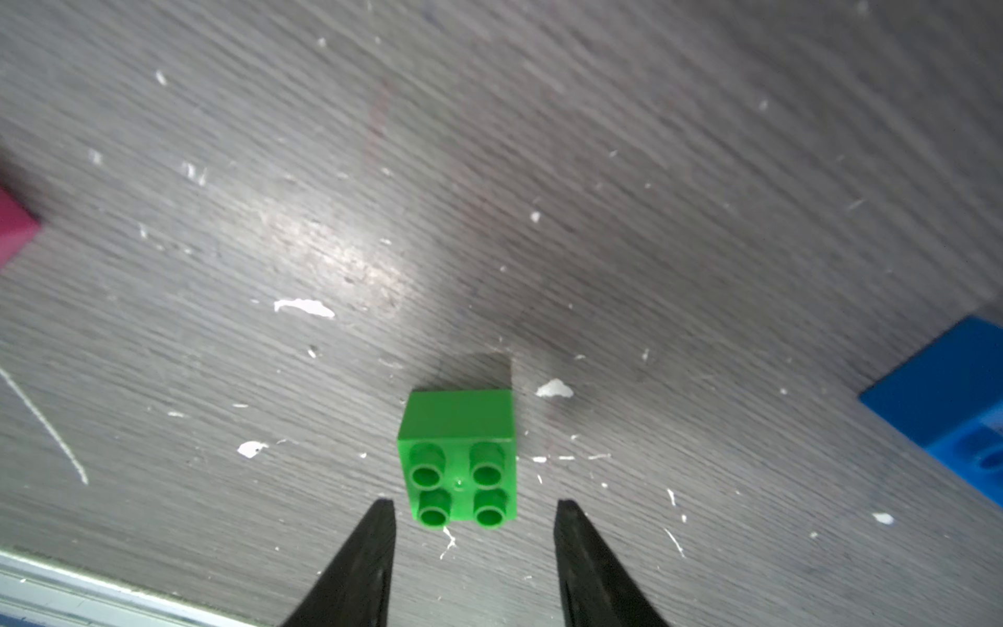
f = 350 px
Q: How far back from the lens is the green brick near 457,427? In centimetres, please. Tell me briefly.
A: About 9.4 centimetres.
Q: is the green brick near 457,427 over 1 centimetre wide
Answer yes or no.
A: Yes.
